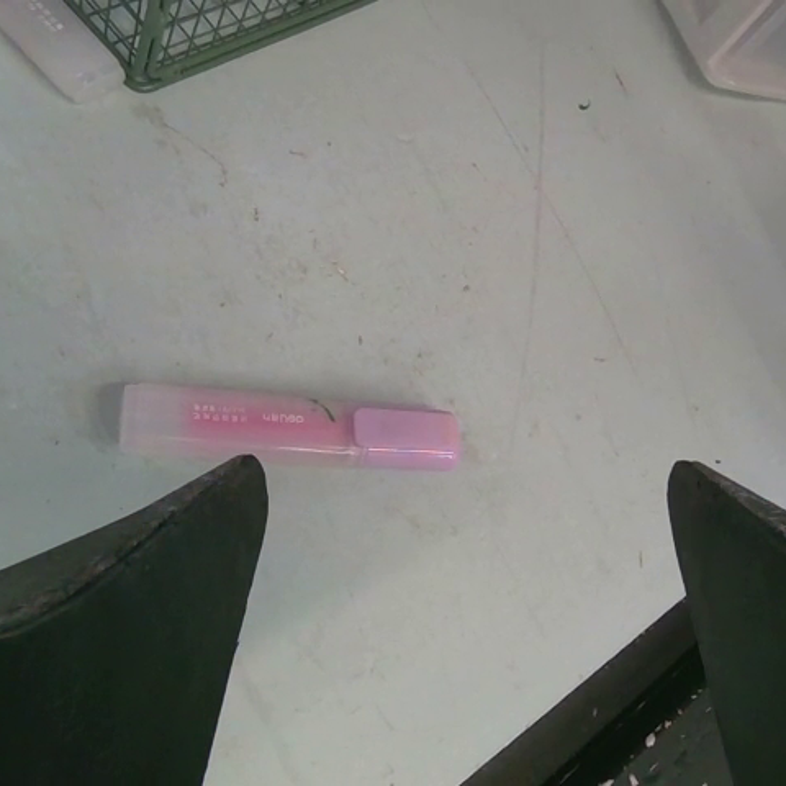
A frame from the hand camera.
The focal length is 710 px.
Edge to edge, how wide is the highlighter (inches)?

roughly 0.9 in

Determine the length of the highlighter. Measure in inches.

Estimated 4.6 in.

